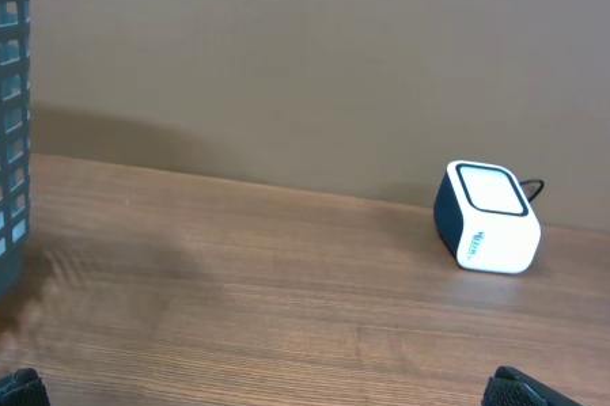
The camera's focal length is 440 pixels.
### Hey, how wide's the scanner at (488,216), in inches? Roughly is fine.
Probably around 5 in.

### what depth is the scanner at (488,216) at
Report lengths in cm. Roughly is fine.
Somewhere near 48 cm.

